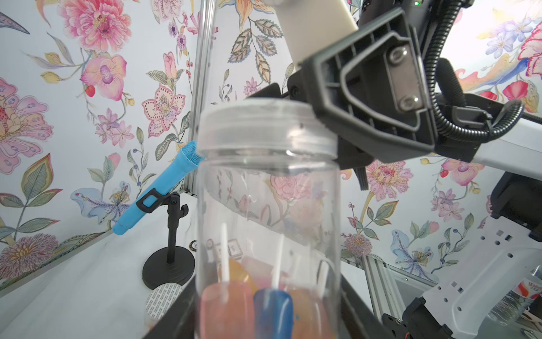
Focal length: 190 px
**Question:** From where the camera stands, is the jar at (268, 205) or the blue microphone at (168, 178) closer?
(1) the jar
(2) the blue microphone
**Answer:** (1) the jar

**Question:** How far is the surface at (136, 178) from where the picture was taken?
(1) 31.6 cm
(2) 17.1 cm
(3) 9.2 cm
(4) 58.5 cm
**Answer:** (4) 58.5 cm

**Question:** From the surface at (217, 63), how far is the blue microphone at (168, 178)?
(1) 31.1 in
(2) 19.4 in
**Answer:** (2) 19.4 in

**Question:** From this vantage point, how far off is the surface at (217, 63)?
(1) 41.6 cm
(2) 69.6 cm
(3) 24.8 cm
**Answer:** (2) 69.6 cm

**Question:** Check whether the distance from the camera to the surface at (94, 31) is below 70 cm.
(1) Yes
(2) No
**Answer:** (1) Yes

